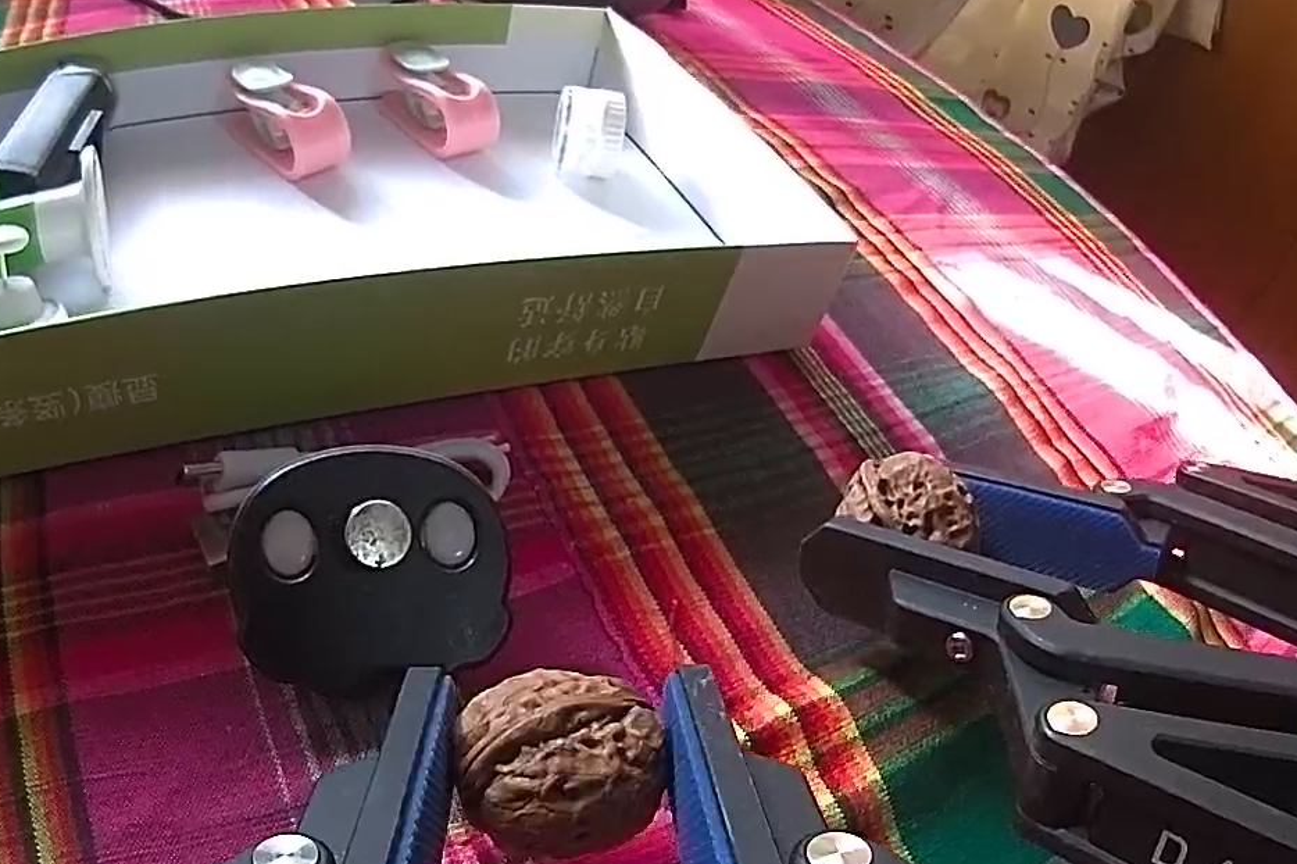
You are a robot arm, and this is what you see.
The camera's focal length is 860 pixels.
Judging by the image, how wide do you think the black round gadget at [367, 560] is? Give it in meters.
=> 0.05 meters.
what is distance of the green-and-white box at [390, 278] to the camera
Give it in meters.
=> 0.15 meters.
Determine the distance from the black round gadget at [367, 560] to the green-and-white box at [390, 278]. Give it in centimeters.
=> 5 centimeters.
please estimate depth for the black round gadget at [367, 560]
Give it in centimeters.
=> 13 centimeters.
